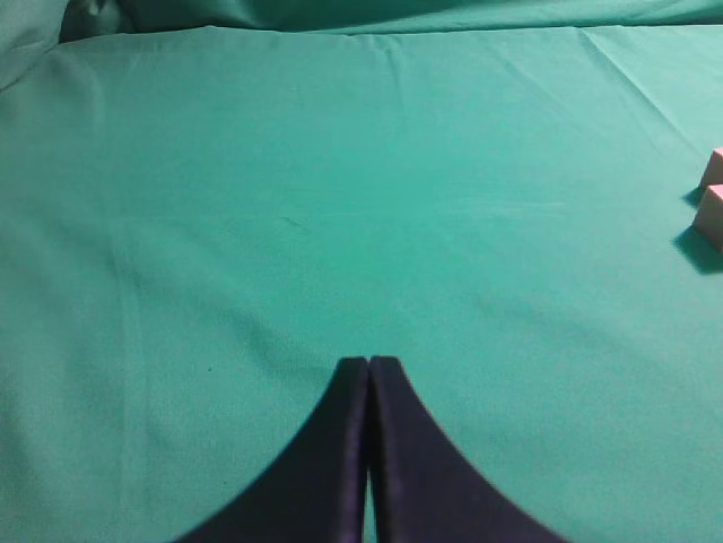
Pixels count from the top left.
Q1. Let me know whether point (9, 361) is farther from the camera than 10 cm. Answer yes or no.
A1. Yes

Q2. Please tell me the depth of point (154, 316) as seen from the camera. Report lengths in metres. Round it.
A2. About 0.32 m

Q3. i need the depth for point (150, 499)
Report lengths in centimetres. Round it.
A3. About 24 cm

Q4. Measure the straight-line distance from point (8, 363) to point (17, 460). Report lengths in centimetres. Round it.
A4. About 6 cm

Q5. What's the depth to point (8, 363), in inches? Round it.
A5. About 12 in

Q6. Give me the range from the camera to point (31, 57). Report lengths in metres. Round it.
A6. About 0.58 m

